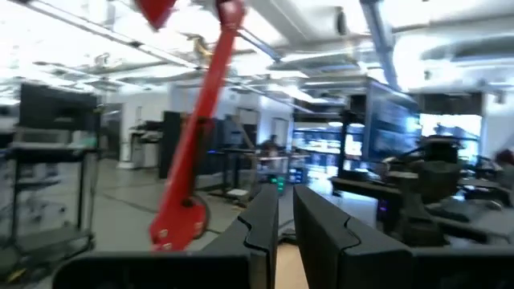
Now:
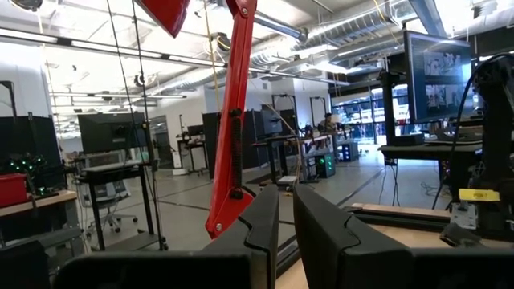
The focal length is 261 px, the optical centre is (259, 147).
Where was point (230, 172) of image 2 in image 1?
[187, 178]
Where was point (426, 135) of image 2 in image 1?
[370, 173]
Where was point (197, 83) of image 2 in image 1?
[165, 79]
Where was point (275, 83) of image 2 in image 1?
[243, 96]
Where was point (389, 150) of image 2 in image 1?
[337, 182]
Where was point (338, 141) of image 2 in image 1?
[292, 164]
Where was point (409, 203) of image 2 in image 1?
hidden
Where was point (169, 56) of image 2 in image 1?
[141, 45]
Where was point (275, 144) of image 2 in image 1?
[231, 155]
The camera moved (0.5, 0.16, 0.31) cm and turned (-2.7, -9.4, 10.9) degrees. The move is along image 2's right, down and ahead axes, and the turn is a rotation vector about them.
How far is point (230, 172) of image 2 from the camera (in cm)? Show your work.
In image 1: (187, 178)
Lens distortion: small
Corrected for the turn = (187, 178) rotated by (2.7, 9.4, -10.9) degrees = (237, 174)
Parallax in x = 237 - 230 = 7 px, too small to triangulate
Depth ≈ 25.2 cm
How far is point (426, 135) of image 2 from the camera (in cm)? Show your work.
In image 1: (370, 173)
Lens distortion: small
Corrected for the turn = (370, 173) rotated by (2.7, 9.4, -10.9) degrees = (426, 135)
Parallax in x = 426 - 426 = 0 px, too small to triangulate
Depth ≈ 125.2 cm
